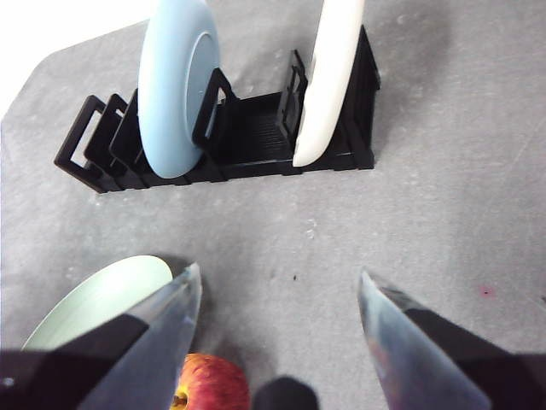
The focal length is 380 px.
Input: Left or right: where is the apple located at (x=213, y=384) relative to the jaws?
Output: left
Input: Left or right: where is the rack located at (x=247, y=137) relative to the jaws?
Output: left
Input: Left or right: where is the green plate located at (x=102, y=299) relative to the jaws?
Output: left
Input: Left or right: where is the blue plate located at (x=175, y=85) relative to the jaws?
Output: left
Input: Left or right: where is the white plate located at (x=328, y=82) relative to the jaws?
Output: right
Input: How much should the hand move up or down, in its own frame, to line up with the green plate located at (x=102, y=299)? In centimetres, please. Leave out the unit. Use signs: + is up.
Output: -18.8
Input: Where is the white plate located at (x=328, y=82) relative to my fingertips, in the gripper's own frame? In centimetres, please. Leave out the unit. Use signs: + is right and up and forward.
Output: (3.4, 5.5, 16.1)
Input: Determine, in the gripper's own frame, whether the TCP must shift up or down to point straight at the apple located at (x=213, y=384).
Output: down
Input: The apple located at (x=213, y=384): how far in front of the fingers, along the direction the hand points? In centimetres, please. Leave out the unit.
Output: 10.0
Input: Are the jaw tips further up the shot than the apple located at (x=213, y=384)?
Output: yes
